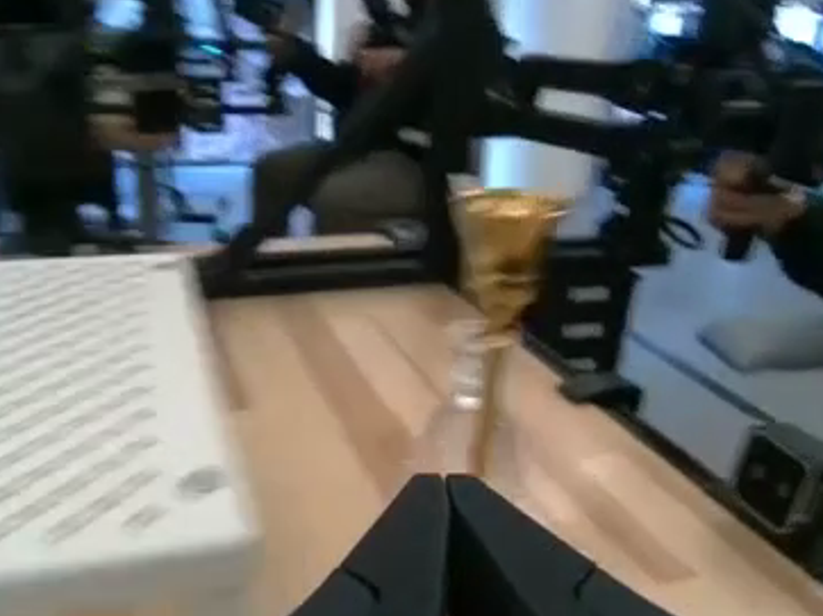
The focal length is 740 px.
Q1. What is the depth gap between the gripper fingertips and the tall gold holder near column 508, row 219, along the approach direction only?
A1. Approx. 127 mm.

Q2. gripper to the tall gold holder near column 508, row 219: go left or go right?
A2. Right, that's it.

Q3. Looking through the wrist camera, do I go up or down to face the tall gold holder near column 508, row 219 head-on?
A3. Camera frame says up.

